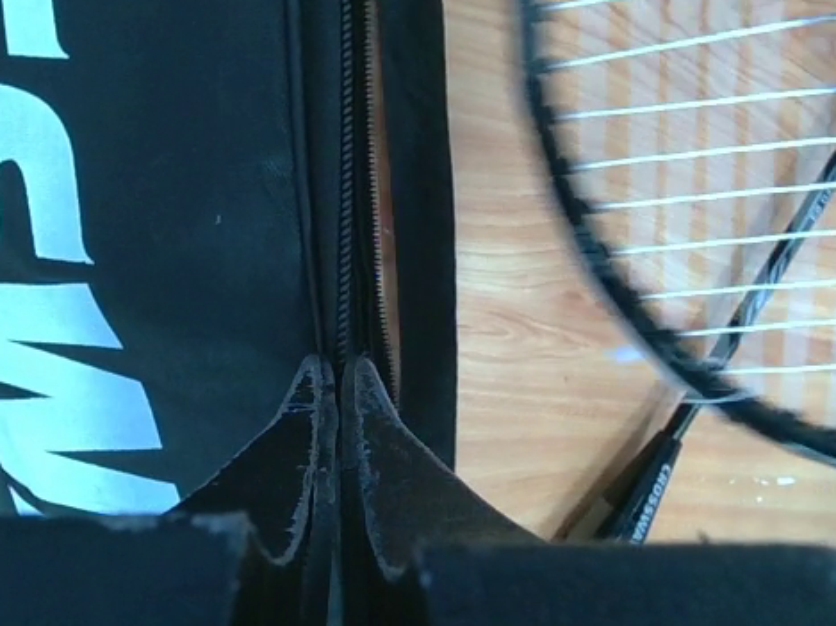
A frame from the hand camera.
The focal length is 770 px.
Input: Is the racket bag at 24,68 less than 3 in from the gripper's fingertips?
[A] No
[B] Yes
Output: [A] No
